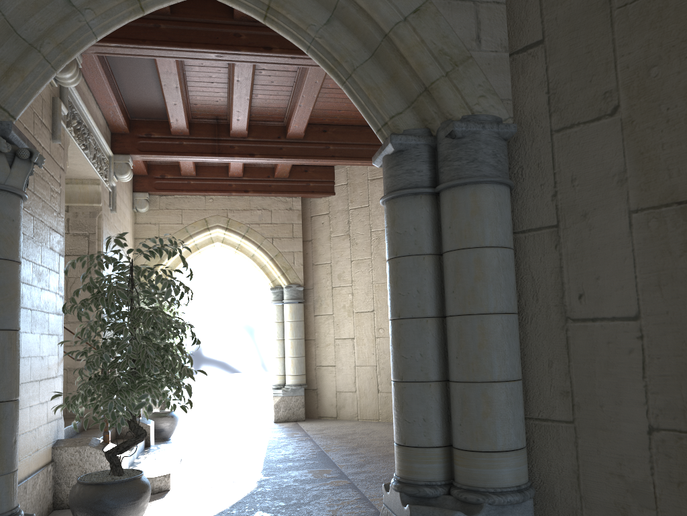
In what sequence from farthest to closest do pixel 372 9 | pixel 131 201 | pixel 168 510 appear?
pixel 131 201 → pixel 168 510 → pixel 372 9

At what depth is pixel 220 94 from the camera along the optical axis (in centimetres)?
557

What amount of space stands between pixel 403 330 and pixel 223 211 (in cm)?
592

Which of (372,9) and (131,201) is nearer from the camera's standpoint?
(372,9)

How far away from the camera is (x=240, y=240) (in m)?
7.80

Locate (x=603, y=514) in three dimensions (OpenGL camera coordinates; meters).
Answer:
(0.85, -0.74, -1.93)

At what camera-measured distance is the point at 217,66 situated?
5030mm

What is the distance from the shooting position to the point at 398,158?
2.25 metres

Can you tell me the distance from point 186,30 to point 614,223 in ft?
10.3

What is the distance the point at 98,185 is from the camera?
5.40 metres

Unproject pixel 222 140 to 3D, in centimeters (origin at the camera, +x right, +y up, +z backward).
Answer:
(-126, 151, -619)

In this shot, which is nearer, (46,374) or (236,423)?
(46,374)

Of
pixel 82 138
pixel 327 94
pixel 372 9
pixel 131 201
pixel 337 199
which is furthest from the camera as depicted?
pixel 337 199

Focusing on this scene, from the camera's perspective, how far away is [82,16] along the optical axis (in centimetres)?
206

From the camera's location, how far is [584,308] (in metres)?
2.01

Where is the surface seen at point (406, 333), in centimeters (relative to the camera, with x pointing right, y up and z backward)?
(23, -18, -219)

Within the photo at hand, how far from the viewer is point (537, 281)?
7.05 feet

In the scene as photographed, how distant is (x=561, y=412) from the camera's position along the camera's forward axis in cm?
206

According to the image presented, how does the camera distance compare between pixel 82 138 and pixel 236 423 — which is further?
pixel 236 423

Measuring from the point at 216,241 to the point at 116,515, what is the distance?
517 cm

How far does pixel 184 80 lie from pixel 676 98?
4331mm

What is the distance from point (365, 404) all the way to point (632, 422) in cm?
571

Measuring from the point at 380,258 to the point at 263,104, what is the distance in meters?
2.51
